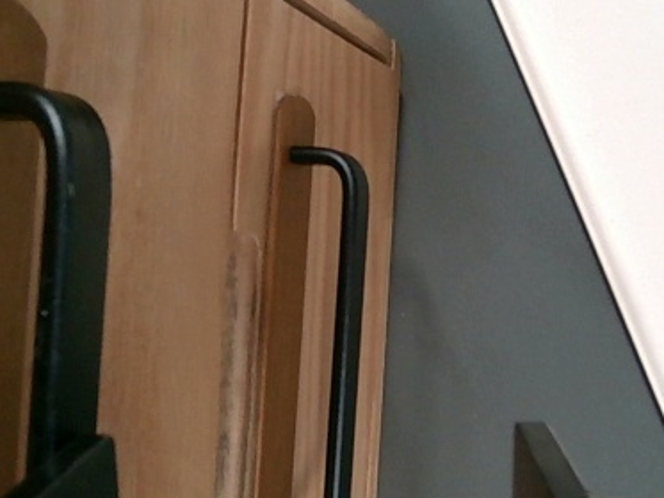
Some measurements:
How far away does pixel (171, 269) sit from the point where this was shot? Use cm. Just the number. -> 22.2
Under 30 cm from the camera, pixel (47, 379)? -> Yes.
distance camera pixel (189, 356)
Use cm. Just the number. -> 23.3
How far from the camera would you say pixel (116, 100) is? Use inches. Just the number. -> 7.6
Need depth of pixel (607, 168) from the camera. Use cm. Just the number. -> 35.5
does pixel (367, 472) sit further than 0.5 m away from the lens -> No.
